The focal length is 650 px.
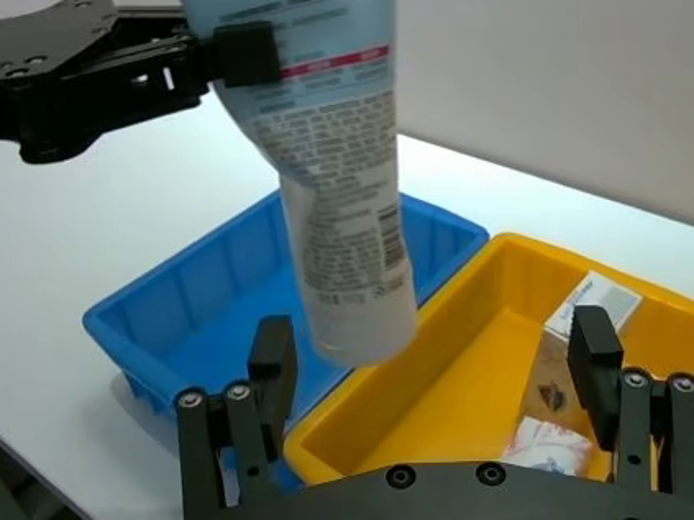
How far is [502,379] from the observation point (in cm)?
45.9

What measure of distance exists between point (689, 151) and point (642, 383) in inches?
18.35

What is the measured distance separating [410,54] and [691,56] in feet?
0.916

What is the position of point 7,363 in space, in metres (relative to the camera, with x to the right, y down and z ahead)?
(-0.261, 0.080, 0.522)

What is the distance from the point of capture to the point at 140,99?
19.4cm

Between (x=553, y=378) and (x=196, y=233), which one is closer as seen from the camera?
(x=553, y=378)

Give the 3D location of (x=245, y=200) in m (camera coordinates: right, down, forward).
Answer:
(-0.103, -0.061, 0.674)

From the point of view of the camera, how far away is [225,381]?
48.8 cm

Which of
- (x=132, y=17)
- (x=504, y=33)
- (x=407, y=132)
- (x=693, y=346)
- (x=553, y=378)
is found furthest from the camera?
(x=407, y=132)

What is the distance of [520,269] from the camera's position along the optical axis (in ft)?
1.576

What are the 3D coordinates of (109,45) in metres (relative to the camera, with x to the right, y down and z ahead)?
(-0.075, -0.068, 0.211)

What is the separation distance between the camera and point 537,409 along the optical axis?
15.63 inches

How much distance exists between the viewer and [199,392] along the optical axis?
0.160m

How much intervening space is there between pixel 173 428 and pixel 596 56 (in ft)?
1.495

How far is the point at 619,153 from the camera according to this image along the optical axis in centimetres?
58.3

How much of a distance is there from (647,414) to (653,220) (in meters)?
0.496

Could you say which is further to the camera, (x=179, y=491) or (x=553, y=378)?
(x=179, y=491)

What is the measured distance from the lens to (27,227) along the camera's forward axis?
2.156 ft

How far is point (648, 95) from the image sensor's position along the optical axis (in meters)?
0.532

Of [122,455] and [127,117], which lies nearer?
[127,117]

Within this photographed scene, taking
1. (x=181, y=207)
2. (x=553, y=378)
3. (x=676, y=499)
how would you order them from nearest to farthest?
(x=676, y=499), (x=553, y=378), (x=181, y=207)

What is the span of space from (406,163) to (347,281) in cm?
47.5

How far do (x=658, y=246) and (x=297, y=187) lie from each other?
0.439 metres
